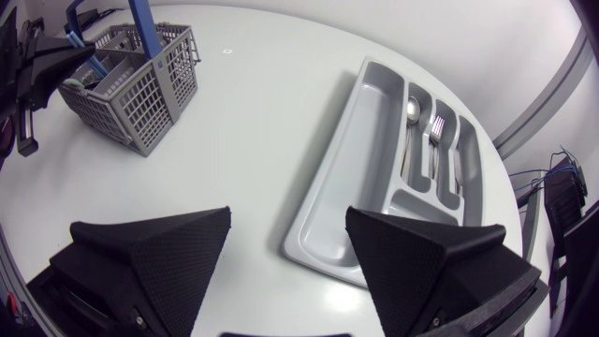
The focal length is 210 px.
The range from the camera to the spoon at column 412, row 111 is 343 mm.
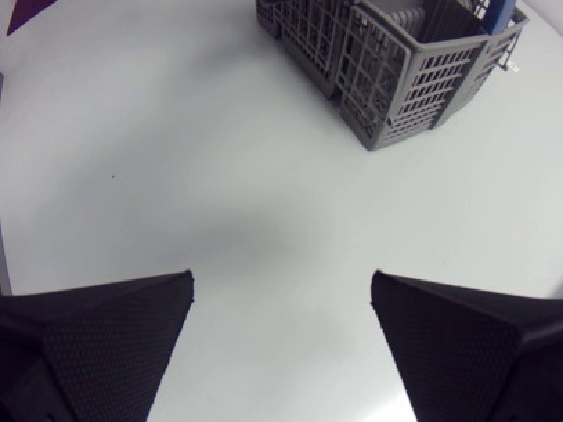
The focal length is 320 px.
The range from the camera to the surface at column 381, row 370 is 190 mm.
